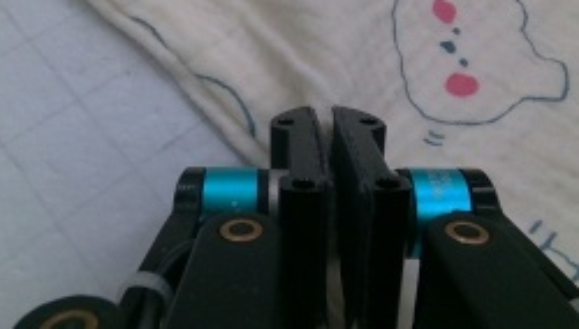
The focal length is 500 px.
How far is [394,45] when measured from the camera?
0.139 meters

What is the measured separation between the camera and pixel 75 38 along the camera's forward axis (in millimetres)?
128

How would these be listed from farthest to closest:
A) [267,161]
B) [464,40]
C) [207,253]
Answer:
[464,40]
[267,161]
[207,253]

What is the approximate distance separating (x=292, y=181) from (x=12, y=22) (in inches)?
3.84

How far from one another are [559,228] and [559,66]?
0.165 ft

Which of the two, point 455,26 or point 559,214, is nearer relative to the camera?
point 559,214

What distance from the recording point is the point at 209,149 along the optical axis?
11.8cm

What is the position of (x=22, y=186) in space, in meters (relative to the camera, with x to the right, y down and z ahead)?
(-0.059, 0.005, 0.109)

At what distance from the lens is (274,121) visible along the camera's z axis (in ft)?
0.316

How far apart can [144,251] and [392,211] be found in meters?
0.055

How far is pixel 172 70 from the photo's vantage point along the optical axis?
0.127 metres

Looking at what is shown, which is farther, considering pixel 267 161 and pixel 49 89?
pixel 49 89

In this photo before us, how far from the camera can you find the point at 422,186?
0.082 meters

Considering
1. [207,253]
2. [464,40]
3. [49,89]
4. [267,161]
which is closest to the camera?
[207,253]

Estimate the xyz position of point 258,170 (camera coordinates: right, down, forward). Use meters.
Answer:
(-0.005, 0.001, 0.086)

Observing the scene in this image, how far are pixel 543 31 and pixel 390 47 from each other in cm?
4.8

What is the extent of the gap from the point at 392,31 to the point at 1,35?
0.106 meters

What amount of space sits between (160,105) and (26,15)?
0.155 feet

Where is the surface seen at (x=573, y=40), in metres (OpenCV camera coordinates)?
(0.083, -0.037, 0.148)

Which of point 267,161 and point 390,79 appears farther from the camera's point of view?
point 390,79

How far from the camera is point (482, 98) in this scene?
0.134 m

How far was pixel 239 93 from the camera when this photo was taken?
0.126 metres

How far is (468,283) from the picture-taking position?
6.3 centimetres
